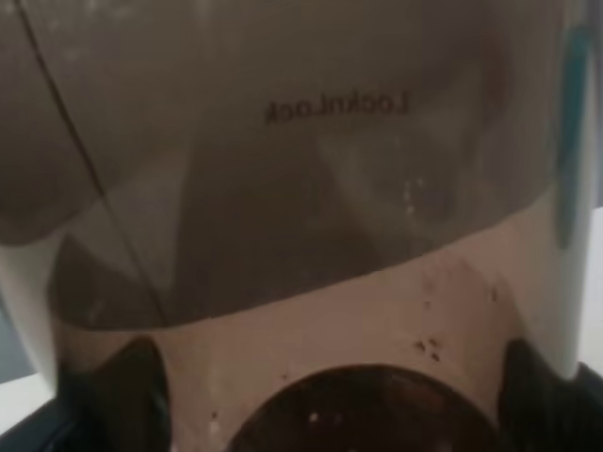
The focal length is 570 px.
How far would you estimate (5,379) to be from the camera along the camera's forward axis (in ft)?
0.802
